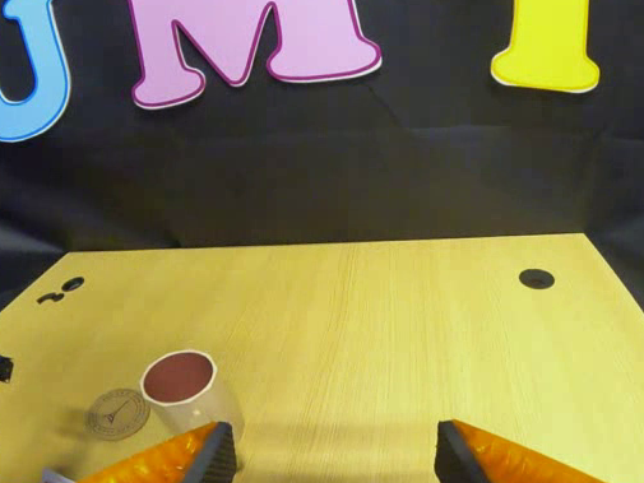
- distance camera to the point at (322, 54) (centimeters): 49
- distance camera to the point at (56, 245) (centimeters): 79
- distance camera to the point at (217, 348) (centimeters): 50
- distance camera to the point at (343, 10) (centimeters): 45
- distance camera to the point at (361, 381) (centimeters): 41
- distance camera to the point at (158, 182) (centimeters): 66
